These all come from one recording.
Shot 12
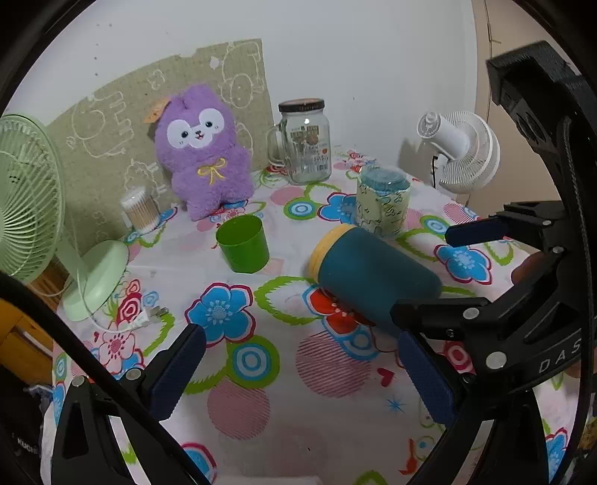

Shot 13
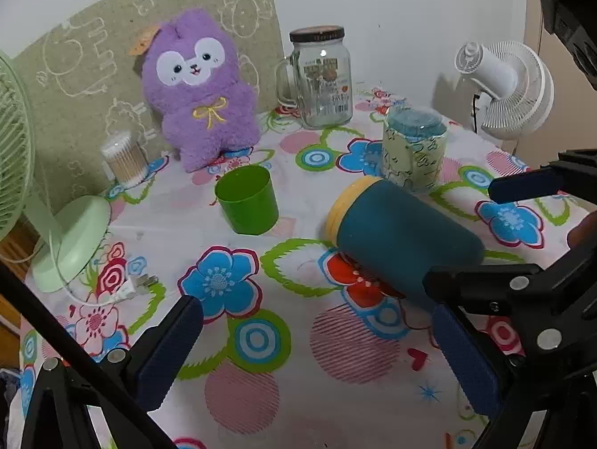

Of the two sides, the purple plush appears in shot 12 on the left.
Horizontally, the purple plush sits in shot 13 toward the left.
